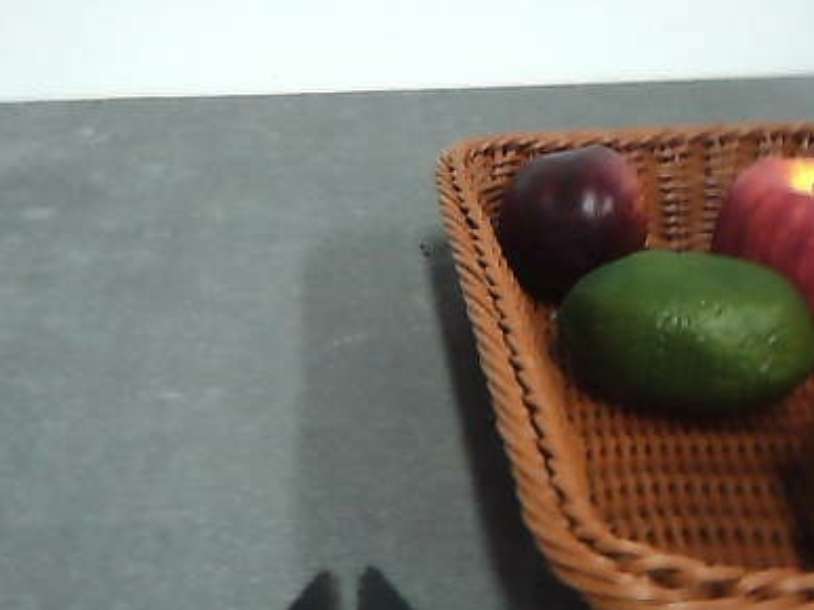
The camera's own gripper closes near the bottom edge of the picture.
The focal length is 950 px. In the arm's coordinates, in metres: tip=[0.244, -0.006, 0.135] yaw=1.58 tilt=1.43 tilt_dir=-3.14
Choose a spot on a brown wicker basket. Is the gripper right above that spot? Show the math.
Brown wicker basket: pixel (655, 514)
Where the gripper would land: below the picture
Error right in the picture: about 0.093 m
Error up in the picture: about 0.146 m
Picture right, in the arm's axes = (cos(yaw), sin(yaw)) = (cos(1.58), sin(1.58)) = (-0.009, 1.000)
Picture up, in the arm's axes = (-sin(yaw), cos(yaw)) = (-1.000, -0.009)
Move = error right * picture right + error up * picture up = 0.093 * (-0.009, 1.000) + 0.146 * (-1.000, -0.009) = (-0.147, 0.092) m
Target = tip + move = (0.244, -0.006) + (-0.147, 0.092) = (0.097, 0.086) m
Distance to move = sqrt((-0.147)^2 + 0.092^2) = 0.173 m
Lined up (within 0.02 m)? 0.173 >= 0.02, so no
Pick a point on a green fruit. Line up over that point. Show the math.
Green fruit: pixel (667, 331)
Where the gripper would land: below the picture
Error right in the picture: about 0.104 m
Error up in the picture: about 0.187 m
Picture right, in the arm's axes = (cos(yaw), sin(yaw)) = (cos(1.58), sin(1.58)) = (-0.009, 1.000)
Picture up, in the arm's axes = (-sin(yaw), cos(yaw)) = (-1.000, -0.009)
Move = error right * picture right + error up * picture up = 0.104 * (-0.009, 1.000) + 0.187 * (-1.000, -0.009) = (-0.188, 0.102) m
Target = tip + move = (0.244, -0.006) + (-0.188, 0.102) = (0.056, 0.096) m
Distance to move = sqrt((-0.188)^2 + 0.102^2) = 0.214 m
Already lined up (within 0.02 m)? 0.214 >= 0.02, so no
